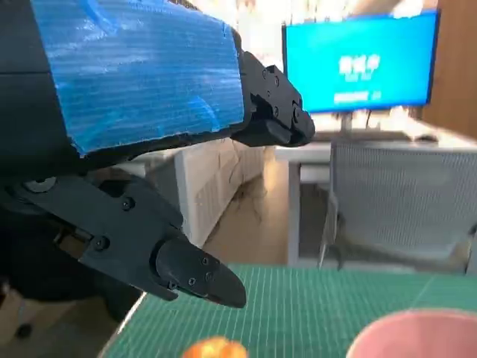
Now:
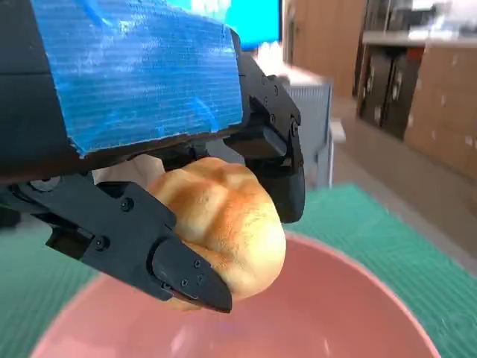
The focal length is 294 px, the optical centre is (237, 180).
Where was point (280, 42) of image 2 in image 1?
[427, 105]
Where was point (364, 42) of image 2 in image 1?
out of view
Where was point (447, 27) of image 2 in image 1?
out of view
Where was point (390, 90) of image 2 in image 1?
out of view
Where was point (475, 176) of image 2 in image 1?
out of view
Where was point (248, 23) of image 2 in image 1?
[394, 84]
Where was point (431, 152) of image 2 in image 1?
out of view
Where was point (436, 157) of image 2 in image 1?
out of view
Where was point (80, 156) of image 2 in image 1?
on the gripper
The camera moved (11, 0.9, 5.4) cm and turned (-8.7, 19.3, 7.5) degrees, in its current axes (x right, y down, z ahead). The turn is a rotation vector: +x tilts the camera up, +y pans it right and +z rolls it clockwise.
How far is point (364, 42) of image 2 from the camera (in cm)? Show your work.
In image 1: out of view, so can't triangulate
Depth ≈ 303.9 cm
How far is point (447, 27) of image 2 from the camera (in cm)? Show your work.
In image 1: out of view, so can't triangulate
Depth ≈ 228.5 cm
